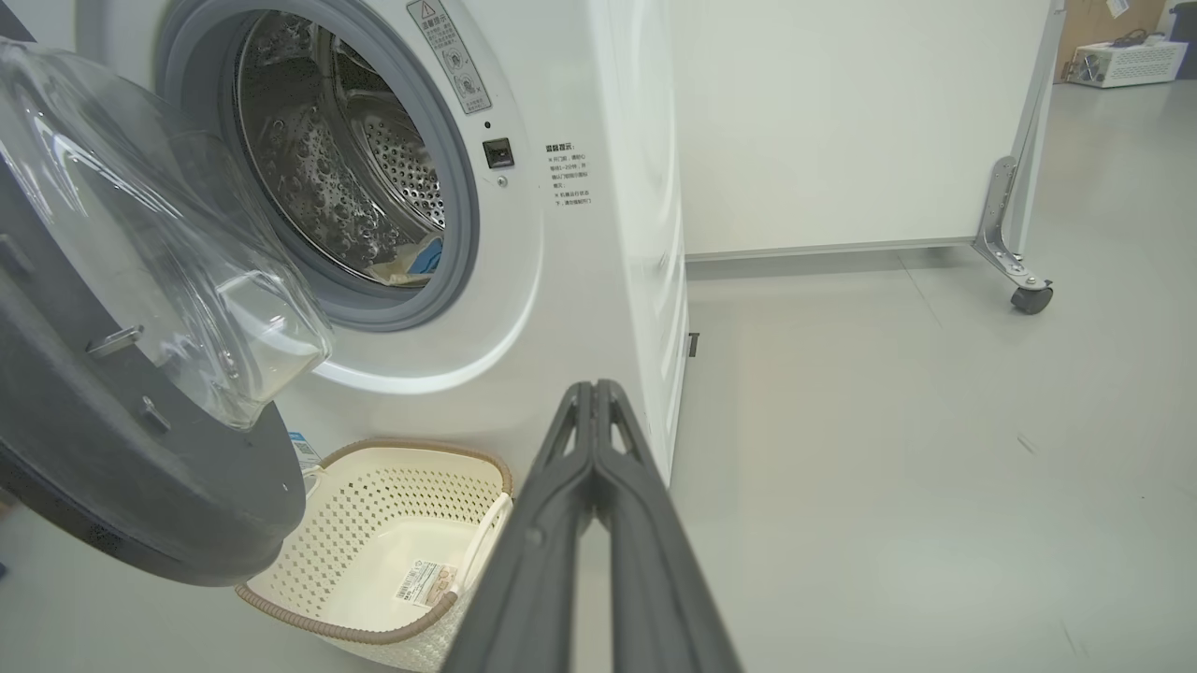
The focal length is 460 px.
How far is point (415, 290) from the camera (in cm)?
52.6
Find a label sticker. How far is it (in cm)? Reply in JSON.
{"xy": [430, 576], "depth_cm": 58.0}
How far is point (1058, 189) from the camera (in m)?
1.19
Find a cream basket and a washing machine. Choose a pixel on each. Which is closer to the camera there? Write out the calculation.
Cream basket: pixel (409, 501), depth ≈ 64.3 cm
Washing machine: pixel (446, 132), depth ≈ 36.4 cm
Compare the depths: 36.4 < 64.3
Answer: washing machine
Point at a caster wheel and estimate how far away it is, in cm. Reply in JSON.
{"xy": [1029, 300], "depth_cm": 79.2}
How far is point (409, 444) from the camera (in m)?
0.60
